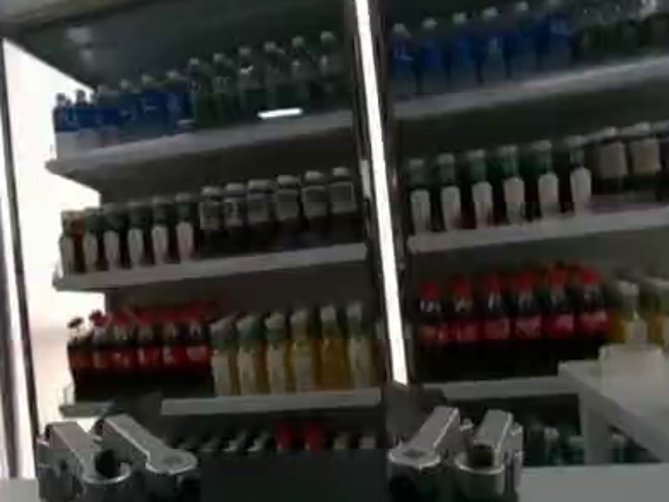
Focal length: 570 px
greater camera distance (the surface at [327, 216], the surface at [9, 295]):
The surface at [9, 295]
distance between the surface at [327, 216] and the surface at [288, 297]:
1.3 ft
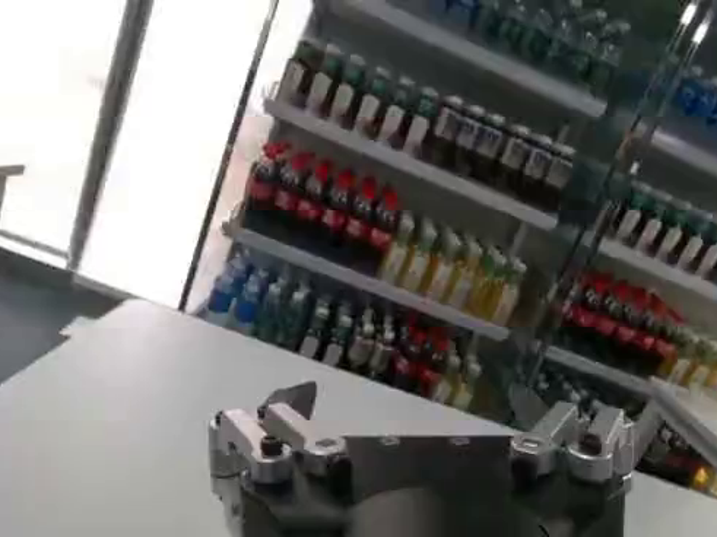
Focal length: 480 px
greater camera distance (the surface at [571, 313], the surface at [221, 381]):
The surface at [571, 313]
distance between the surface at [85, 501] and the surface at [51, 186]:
6.6 ft
